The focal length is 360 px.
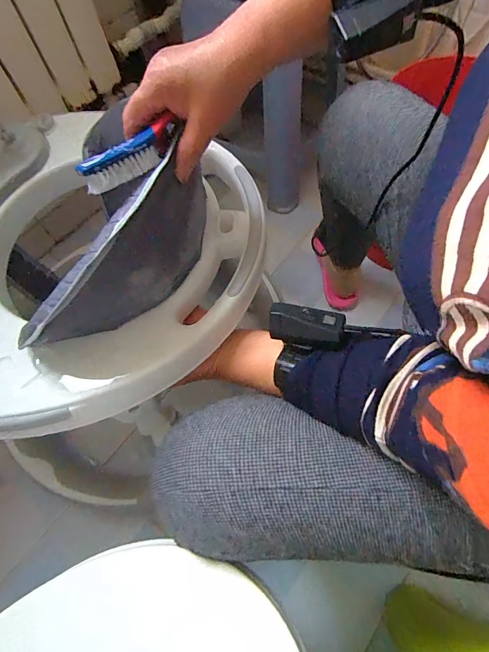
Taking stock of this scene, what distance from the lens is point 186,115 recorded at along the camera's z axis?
315mm

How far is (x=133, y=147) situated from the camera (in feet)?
1.01

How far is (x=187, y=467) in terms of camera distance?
12.07 inches

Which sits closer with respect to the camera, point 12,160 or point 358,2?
point 358,2

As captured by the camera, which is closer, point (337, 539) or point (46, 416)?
point (337, 539)

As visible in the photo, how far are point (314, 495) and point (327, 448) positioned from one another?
0.131 feet

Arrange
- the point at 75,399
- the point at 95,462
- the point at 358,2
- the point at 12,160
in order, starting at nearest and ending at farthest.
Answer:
the point at 358,2 → the point at 75,399 → the point at 12,160 → the point at 95,462

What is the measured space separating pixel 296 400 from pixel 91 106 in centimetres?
87.9

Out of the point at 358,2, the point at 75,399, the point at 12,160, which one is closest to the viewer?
the point at 358,2

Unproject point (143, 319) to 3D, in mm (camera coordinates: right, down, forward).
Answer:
(-112, -8, 393)

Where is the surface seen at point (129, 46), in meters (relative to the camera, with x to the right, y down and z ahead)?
(-0.278, -0.675, 0.860)

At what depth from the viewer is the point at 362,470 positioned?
0.30 meters

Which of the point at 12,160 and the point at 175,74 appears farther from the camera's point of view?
the point at 12,160

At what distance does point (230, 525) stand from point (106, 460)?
0.59 m

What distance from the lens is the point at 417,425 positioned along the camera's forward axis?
229mm

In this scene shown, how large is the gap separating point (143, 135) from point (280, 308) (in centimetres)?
19.7

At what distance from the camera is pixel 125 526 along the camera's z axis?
75.3cm

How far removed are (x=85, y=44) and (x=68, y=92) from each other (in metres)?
0.53

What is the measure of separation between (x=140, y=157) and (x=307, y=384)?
25.9 cm

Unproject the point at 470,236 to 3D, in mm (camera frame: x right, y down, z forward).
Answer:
(111, -44, 176)

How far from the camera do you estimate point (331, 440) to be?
12.46 inches

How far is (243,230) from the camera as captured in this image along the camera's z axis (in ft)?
1.46

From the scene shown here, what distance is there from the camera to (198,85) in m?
0.30
